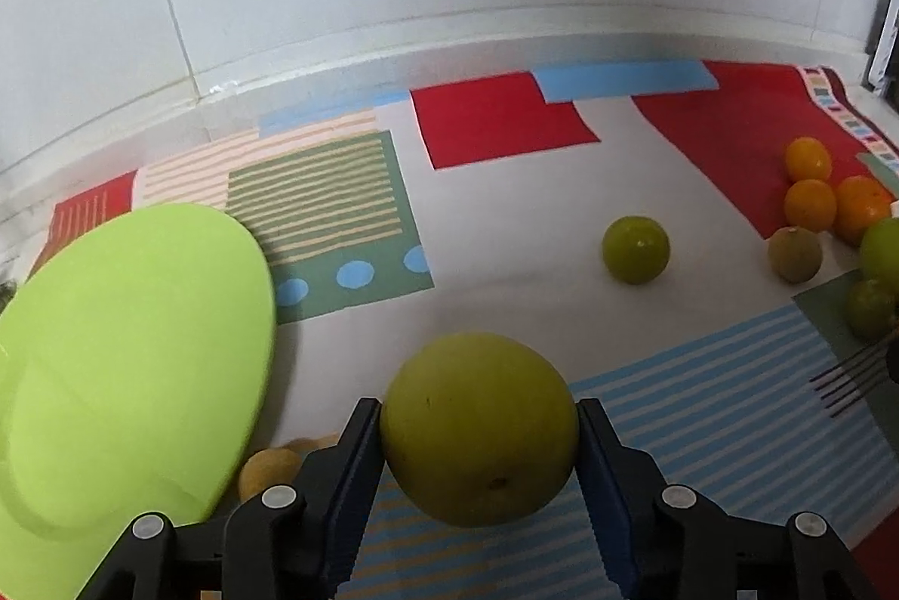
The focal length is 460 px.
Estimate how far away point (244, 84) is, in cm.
27.0
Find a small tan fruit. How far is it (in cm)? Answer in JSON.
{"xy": [269, 469], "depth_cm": 12.3}
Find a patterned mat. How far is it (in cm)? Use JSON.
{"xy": [710, 405], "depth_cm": 15.4}
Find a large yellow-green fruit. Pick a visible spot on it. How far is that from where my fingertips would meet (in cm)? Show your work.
Where the fingertips would meet: pixel (477, 411), depth ~ 13.1 cm
Large yellow-green fruit: pixel (480, 428), depth ~ 9.4 cm
Ahead = object depth - fingertip depth = 9.4 - 13.1 = -3.7 cm
Right of the fingertips ~ 0.1 cm
Down from the fingertips ~ -0.6 cm
Total distance = sqrt(ahead**2 + right**2 + down**2) = sqrt((-3.7)**2 + 0.1**2 + (-0.6)**2) = 3.7 cm
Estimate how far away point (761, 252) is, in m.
0.21
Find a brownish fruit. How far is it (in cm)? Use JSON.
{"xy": [795, 254], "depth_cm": 18.1}
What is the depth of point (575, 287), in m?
0.20
